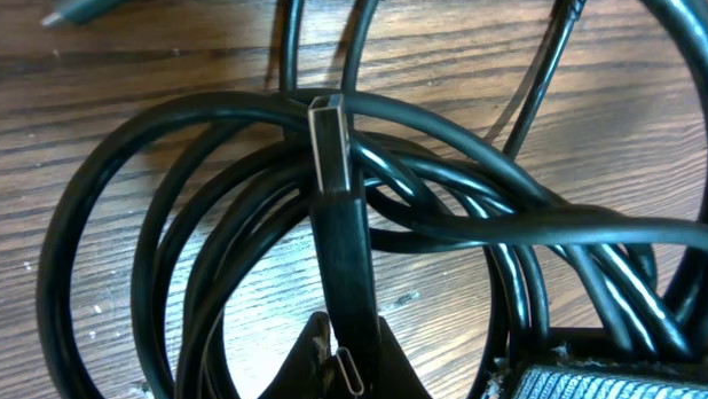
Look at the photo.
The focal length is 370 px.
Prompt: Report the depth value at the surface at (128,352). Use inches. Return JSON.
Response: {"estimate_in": 5.0}

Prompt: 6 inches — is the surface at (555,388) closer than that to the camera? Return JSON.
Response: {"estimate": true}

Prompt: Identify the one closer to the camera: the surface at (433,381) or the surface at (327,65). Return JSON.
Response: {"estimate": "surface at (327,65)"}

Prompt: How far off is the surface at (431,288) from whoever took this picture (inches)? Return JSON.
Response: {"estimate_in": 6.5}

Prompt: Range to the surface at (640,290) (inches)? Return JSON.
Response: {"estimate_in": 2.9}

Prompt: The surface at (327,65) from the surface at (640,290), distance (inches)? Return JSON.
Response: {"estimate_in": 3.5}

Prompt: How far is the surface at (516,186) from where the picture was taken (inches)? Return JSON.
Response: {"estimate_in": 3.1}

